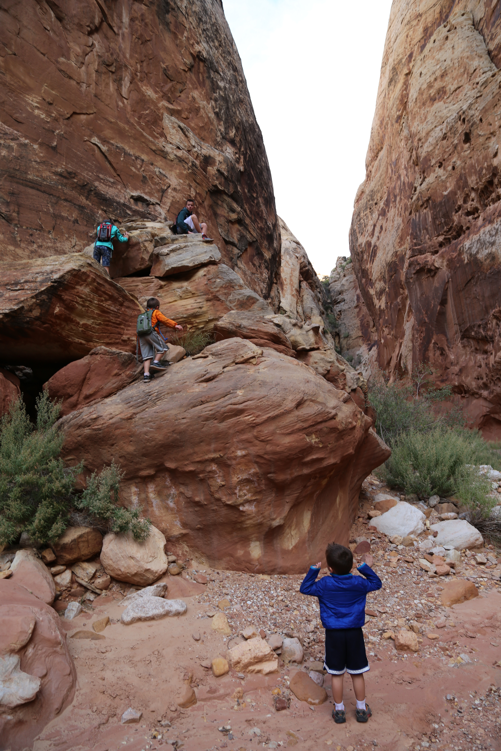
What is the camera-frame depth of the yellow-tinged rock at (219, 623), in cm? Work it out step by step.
Opposite edges: (222, 612), (222, 634)
Actual size across the line of sight ≈ 21.6 cm
Size in pixels = 634 - 612 = 22 px
Focal length ≈ 400 px
Depth = focal length × actual size / size in pixels = 400 × 21.6 / 22 = 392.7 cm
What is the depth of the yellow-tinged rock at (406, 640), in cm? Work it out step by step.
Opposite edges: (394, 640), (417, 640)
Actual size across the line of sight ≈ 22.4 cm
Size in pixels = 417 - 394 = 23 px
Depth = focal length × actual size / size in pixels = 400 × 22.4 / 23 = 389.6 cm
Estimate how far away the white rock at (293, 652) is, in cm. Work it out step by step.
Opposite edges: (292, 638), (292, 662)
Actual size across the line of sight ≈ 22.2 cm
Size in pixels = 662 - 638 = 24 px
Depth = focal length × actual size / size in pixels = 400 × 22.2 / 24 = 370.0 cm
